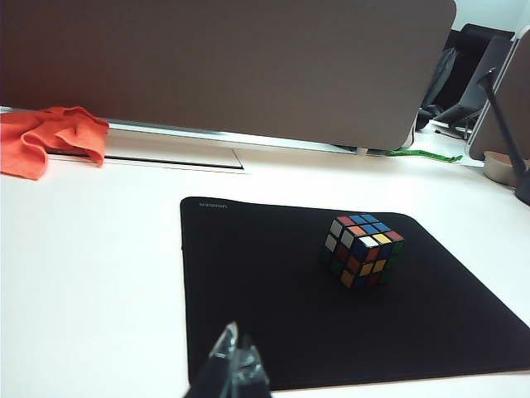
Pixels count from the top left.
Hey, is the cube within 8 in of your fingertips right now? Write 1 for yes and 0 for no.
0
